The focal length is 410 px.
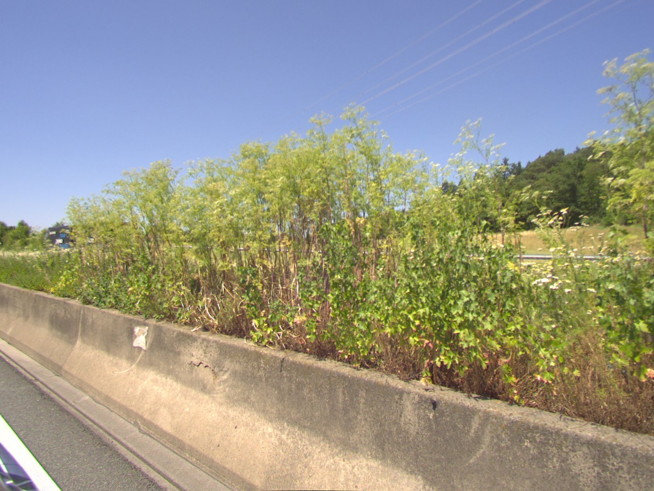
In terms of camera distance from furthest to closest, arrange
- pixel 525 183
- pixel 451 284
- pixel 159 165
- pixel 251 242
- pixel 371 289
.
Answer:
pixel 159 165 → pixel 371 289 → pixel 251 242 → pixel 451 284 → pixel 525 183

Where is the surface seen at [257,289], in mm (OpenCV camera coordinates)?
(-740, 455, 4334)

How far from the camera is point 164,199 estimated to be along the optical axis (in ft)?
13.9

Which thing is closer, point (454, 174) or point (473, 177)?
point (454, 174)

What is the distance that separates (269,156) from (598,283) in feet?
10.4

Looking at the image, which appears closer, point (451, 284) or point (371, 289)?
point (451, 284)

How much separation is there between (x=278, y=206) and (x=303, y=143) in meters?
0.77

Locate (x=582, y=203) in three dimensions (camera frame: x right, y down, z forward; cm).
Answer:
(152, -25, 249)

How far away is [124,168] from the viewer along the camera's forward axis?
4.62 m

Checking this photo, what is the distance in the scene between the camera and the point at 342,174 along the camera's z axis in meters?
3.48

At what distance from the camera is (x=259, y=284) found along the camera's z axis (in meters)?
4.02

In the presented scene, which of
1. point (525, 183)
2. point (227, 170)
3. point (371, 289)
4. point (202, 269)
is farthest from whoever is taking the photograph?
point (227, 170)

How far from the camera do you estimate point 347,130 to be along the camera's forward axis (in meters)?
2.78

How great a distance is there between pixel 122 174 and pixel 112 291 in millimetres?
1406

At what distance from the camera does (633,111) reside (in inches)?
80.1

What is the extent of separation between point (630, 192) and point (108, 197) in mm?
5678

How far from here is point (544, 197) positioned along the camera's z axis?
2.66 meters

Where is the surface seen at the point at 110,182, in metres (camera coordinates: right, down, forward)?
(-2.50, -0.71, 4.64)

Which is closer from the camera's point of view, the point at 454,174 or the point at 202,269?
the point at 454,174

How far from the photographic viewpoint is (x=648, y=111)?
1924 millimetres

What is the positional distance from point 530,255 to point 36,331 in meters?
6.83

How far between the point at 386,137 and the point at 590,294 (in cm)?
164

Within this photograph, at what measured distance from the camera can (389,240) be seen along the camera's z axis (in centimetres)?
266
